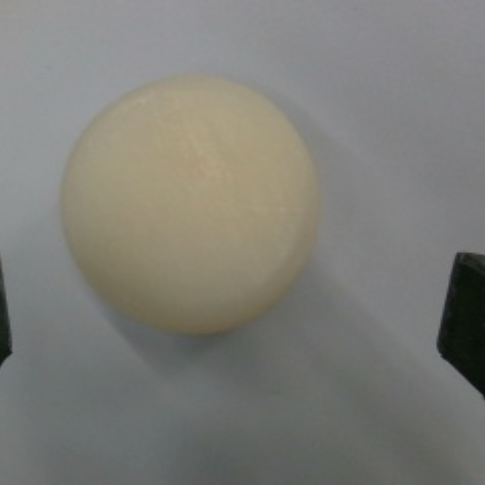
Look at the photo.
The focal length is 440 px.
Could you tell me the width of the ball at pixel (x=190, y=201)?

Around 0.061 meters.

